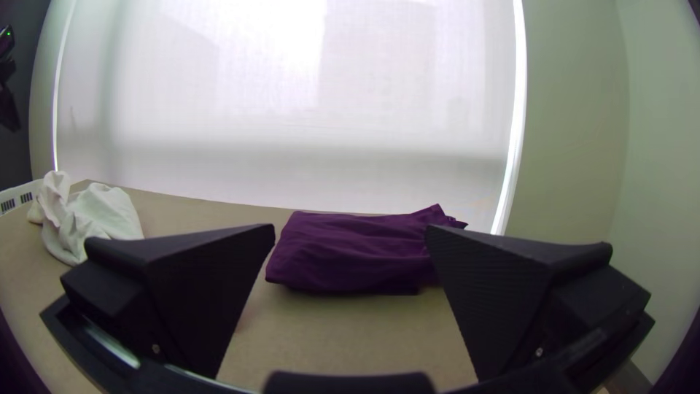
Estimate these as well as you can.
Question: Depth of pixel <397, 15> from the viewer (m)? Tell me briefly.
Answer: Maybe 0.570 m.

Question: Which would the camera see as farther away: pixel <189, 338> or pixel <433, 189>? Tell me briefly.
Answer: That would be pixel <433, 189>.

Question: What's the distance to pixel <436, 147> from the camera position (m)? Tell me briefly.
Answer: It's 0.654 m away.

